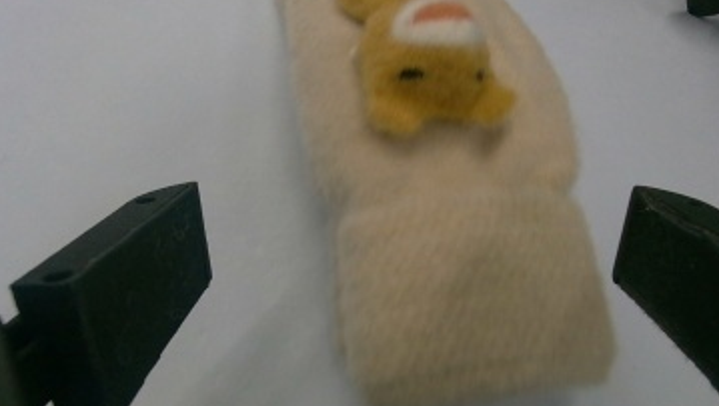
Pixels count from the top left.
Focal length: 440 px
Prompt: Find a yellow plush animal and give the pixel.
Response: (431, 67)

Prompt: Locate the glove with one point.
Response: (471, 293)

